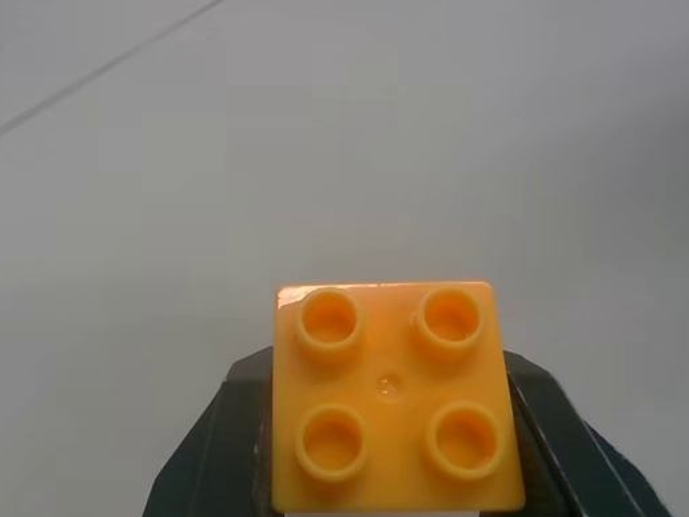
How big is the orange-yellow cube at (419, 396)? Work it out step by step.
Real size ≈ 3.3 cm
Opposite edges: (273, 400), (508, 395)
Size in the image = √((508 - 273)² + (400 - 395)²) = 235 px
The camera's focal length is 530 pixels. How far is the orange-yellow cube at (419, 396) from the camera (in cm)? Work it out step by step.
Depth = focal length × real size / size in the image = 530 × 3.3 / 235 = 7.4 cm
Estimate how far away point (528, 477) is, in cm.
6.7
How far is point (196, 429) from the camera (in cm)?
6.9
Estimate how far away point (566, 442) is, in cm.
6.5
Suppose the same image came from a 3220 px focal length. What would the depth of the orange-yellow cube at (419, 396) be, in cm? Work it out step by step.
Depth = focal length × real size / size in the image = 3220 × 3.3 / 235 = 45.2 cm
